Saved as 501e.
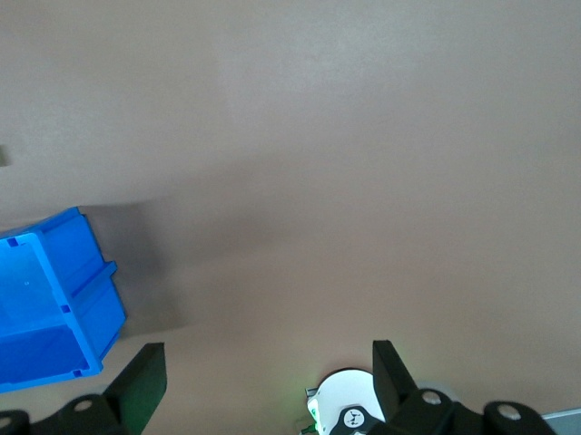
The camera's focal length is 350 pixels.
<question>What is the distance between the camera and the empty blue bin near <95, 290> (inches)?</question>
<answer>~23.7 inches</answer>
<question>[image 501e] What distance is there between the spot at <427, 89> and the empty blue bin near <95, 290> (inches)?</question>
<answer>~25.8 inches</answer>
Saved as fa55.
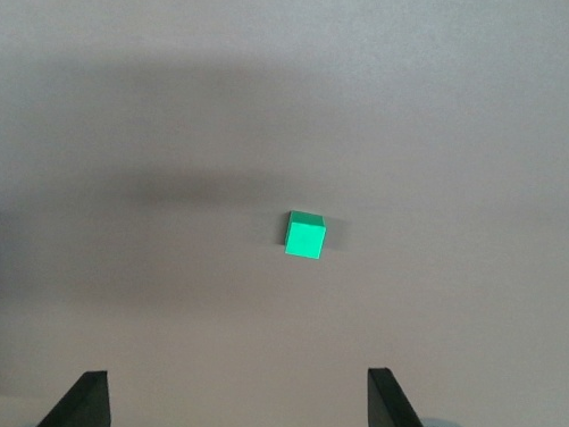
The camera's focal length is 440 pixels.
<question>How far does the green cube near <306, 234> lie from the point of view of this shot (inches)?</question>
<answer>~17.6 inches</answer>
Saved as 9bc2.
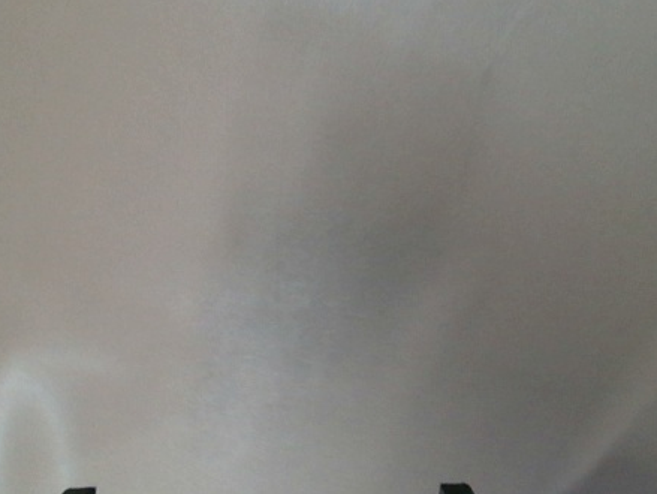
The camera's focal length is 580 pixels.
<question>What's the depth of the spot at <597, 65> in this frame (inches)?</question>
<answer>~12.4 inches</answer>
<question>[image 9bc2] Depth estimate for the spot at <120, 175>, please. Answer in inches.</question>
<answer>~14.2 inches</answer>
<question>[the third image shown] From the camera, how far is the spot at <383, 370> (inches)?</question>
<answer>~15.9 inches</answer>
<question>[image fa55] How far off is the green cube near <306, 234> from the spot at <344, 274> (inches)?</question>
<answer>~3.3 inches</answer>
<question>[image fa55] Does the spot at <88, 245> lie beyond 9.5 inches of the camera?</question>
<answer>Yes</answer>
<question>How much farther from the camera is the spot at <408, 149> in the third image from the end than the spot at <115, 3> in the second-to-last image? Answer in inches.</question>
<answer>7.9 inches</answer>
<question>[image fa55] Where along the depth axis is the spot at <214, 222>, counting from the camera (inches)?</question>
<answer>~18.9 inches</answer>
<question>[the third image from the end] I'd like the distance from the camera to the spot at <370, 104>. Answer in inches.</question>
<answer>~22.8 inches</answer>
